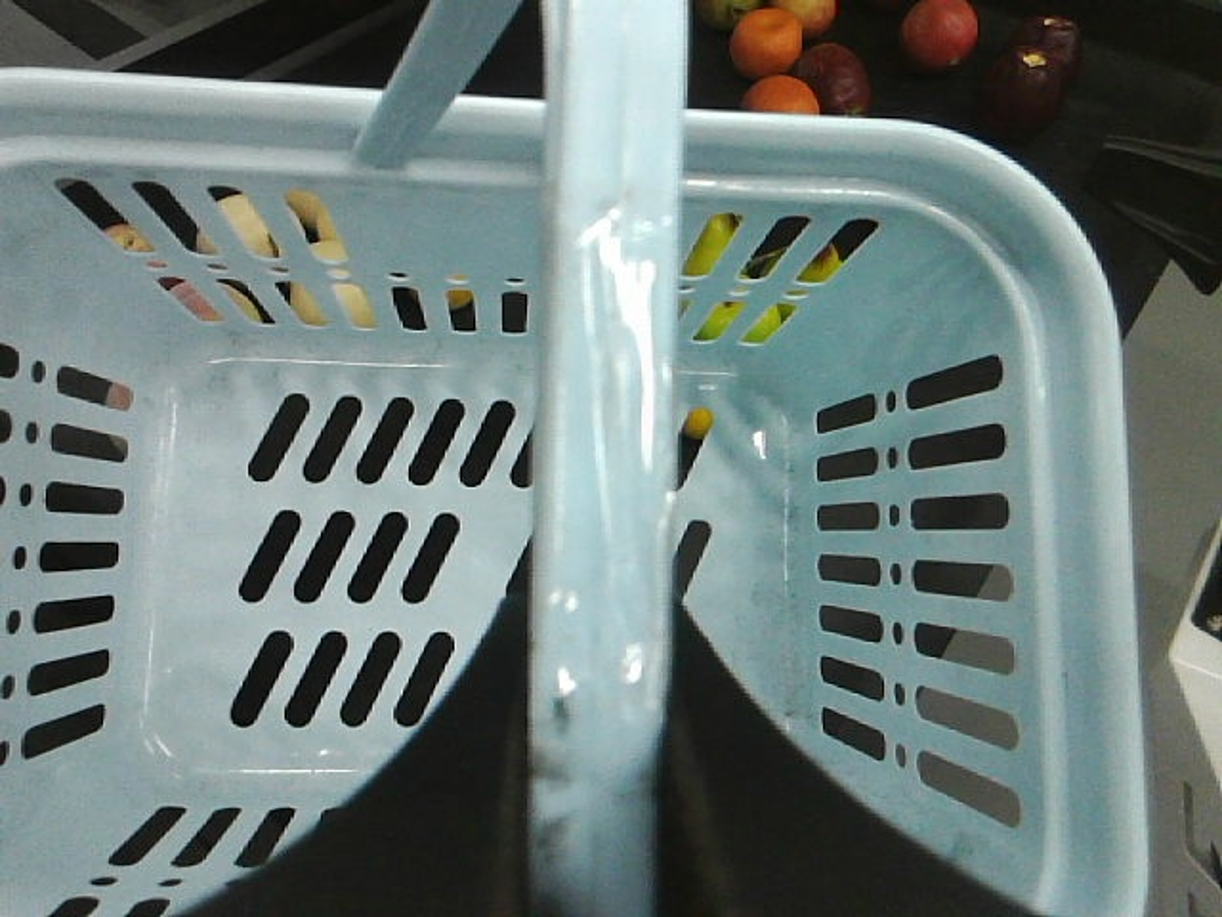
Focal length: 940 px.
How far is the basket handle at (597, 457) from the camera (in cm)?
9.4
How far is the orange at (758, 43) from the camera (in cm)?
99.4
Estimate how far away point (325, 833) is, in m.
0.07
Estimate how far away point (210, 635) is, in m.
0.31
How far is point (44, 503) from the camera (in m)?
0.27
